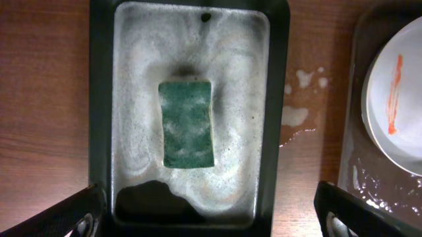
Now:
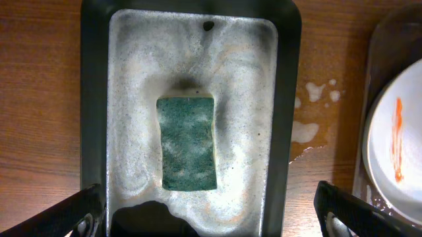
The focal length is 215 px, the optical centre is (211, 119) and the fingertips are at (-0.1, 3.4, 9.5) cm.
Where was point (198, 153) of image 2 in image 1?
[197, 133]
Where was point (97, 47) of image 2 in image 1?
[103, 36]
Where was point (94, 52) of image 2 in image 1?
[101, 41]
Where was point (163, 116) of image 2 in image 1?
[164, 99]
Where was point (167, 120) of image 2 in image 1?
[168, 103]
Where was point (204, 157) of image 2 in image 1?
[202, 137]
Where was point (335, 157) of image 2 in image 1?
[324, 139]
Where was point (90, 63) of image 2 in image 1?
[97, 50]
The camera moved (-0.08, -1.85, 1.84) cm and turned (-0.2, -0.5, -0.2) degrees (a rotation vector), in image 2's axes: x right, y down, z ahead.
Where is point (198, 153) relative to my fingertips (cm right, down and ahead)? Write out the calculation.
Match in image 1: (197, 133)
Lens distortion: small
With the camera's turn undone = (197, 133) rotated by (0.2, 0.5, 0.2) degrees = (199, 132)
Parallax in y = 132 − 153 = -21 px
Pixels from centre = 132 − 119 = 13 px
Depth = (focal length × move down − pixels from centre × move ahead) / parallax = (215 × (-1.85) − 13 × 1.84) / (-21) = (-397.75 − 23.92) / (-21) = -421.67 / (-21) = 20.1 cm
Right of the camera = (x − centre x) × depth / focal length = (198 − 211) × 20.1 / 215 = -1.2 cm
Down from the camera = (y − centre y) × depth / focal length = (153 − 119) × 20.1 / 215 = 3.2 cm
From the fingertips = (right, down, depth) − fingertips = (-1.2, 3.2, 20.1) − (-0.1, 3.4, 9.5) = (-1.1, -0.2, 10.6) cm
Is that point where the fingertips would close? no
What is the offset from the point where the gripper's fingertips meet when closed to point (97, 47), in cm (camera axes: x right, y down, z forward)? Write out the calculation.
Match in image 1: (103, 36)
Lens distortion: small
With the camera's turn undone = (103, 36) rotated by (0.2, 0.5, 0.2) degrees = (105, 35)
Parallax in y = 35 − 47 = -12 px
Pixels from centre = 35 − 119 = -84 px
Depth = (focal length × move down − pixels from centre × move ahead) / parallax = (215 × (-1.85) − (-84) × 1.84) / (-12) = (-397.75 − (-154.56)) / (-12) = -243.19 / (-12) = 20.3 cm
Right of the camera ≈ -11.0 cm
Down from the camera ≈ -6.8 cm
From the fingertips = (right, down, depth) − fingertips = (-11.0, -6.8, 20.3) − (-0.1, 3.4, 9.5) = (-10.9, -10.2, 10.8) cm
Is that point where the fingertips would close? no
